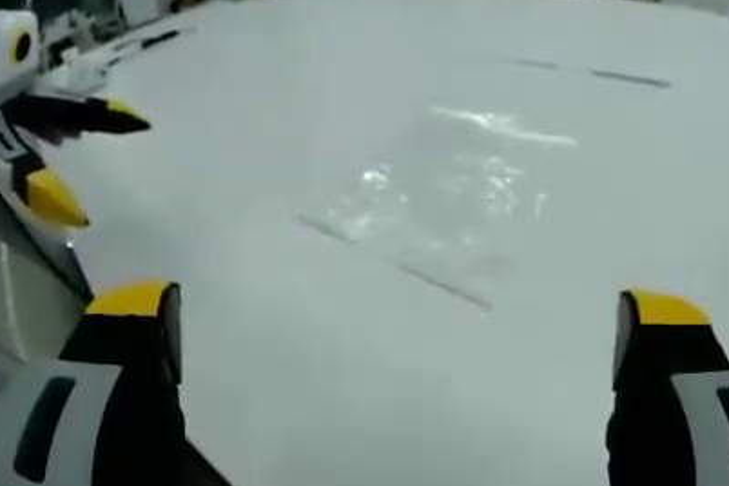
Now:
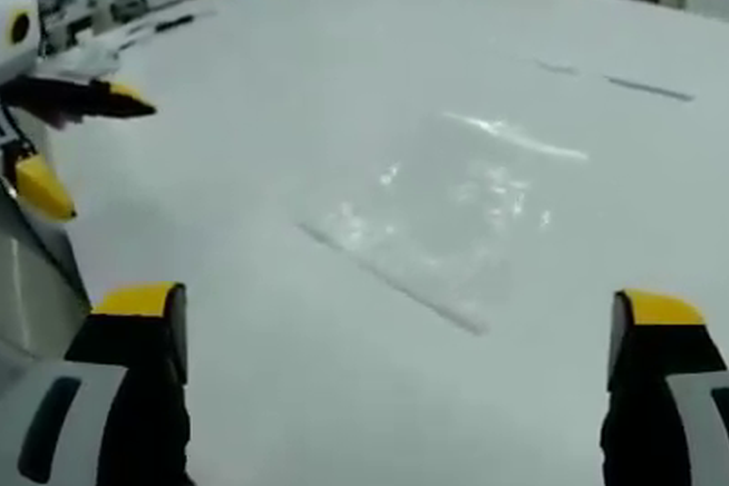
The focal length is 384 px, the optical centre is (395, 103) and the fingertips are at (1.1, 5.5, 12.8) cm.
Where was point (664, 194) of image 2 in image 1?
[652, 177]
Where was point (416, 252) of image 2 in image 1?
[418, 237]
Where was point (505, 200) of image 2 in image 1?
[499, 187]
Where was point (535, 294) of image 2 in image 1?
[536, 273]
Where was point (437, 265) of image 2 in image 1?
[440, 248]
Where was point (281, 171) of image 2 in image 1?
[277, 173]
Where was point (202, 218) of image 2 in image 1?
[204, 223]
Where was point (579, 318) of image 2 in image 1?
[580, 296]
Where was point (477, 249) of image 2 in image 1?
[477, 232]
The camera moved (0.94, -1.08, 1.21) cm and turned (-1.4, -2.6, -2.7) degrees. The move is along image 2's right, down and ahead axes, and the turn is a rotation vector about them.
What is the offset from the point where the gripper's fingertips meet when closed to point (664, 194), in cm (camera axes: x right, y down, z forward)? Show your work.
Same point in image 1: (652, 177)
Lens distortion: too large to triangulate
Depth by eye ≈ 25.9 cm
Right of the camera ≈ 22.7 cm
Down from the camera ≈ 7.7 cm
From the fingertips = (right, down, depth) - fingertips = (22.7, 7.7, 25.9) - (1.1, 5.5, 12.8) = (21.6, 2.2, 13.1) cm
Is that point where the fingertips would close? no
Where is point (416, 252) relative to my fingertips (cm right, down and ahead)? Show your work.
Same point in image 1: (418, 237)
Lens distortion: too large to triangulate
Depth by eye ≈ 24.8 cm
Right of the camera ≈ 1.4 cm
Down from the camera ≈ 10.2 cm
From the fingertips = (right, down, depth) - fingertips = (1.4, 10.2, 24.8) - (1.1, 5.5, 12.8) = (0.3, 4.7, 12.0) cm
Is that point where the fingertips would close? no
